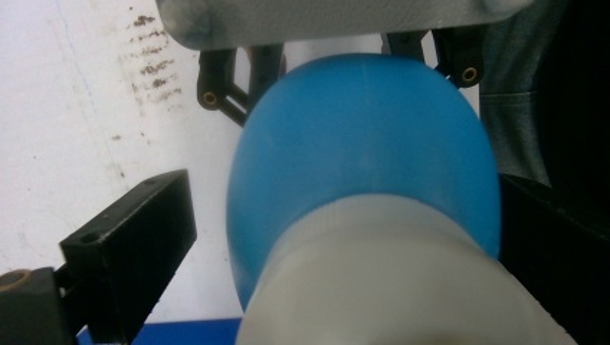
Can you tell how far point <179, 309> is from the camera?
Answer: 11.8 inches
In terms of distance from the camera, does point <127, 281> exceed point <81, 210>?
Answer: no
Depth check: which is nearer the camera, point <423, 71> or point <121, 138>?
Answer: point <423, 71>
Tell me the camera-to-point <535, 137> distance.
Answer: 12.8 inches
